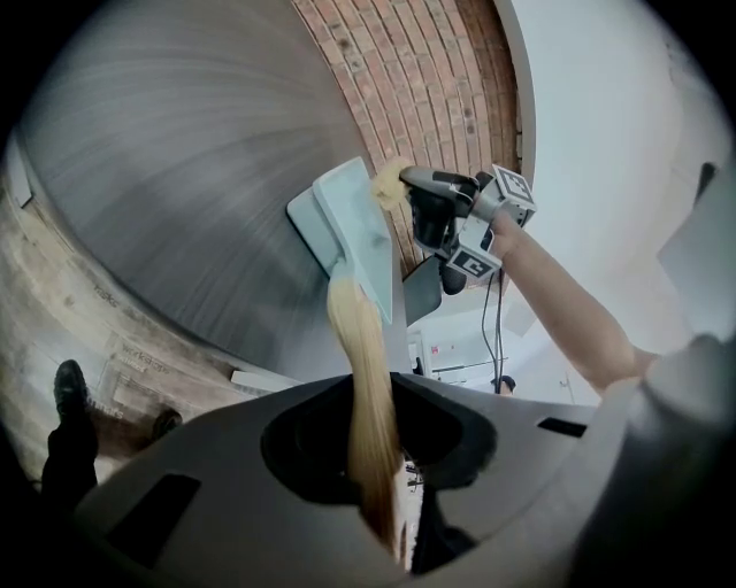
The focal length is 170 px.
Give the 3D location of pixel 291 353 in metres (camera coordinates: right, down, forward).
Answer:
(-0.049, 0.039, 0.099)

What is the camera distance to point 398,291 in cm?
55.3

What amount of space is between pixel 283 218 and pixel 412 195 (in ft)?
0.61

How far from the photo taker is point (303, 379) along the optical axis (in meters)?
0.10

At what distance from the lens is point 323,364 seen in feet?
0.45

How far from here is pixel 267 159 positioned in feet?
0.32

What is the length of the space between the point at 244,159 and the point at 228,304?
0.295 ft

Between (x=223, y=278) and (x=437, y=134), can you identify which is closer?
(x=223, y=278)

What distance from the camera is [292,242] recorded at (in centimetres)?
11.9

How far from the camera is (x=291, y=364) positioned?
0.10 meters

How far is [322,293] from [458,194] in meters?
0.20

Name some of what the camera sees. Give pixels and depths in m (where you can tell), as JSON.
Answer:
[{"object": "pan", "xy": [351, 223]}, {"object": "scrubber", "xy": [388, 182], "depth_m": 0.211}]

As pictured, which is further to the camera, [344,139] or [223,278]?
[344,139]

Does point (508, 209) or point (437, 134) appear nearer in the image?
point (508, 209)

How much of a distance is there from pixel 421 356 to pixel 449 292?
50.7 centimetres

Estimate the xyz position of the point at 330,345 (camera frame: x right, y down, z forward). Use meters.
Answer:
(-0.036, 0.048, 0.148)

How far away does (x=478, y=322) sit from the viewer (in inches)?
48.96

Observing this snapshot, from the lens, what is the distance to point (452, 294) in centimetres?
115.0
